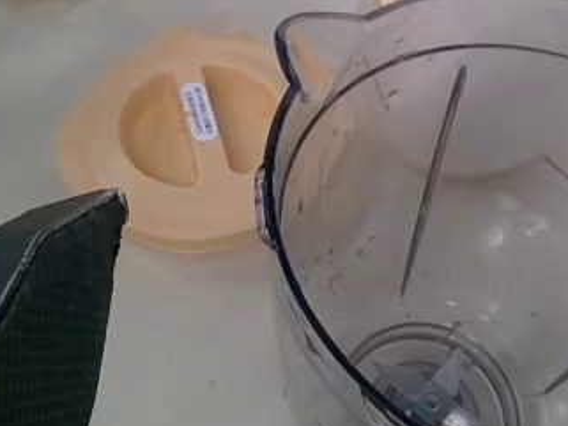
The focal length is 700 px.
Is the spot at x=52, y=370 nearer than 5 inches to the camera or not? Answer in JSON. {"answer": true}
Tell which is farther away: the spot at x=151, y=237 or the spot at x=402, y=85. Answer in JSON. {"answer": "spot at x=151, y=237"}
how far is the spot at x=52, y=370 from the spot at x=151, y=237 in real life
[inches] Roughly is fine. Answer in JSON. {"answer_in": 9}
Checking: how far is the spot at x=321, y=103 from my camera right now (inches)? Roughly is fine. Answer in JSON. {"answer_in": 6}
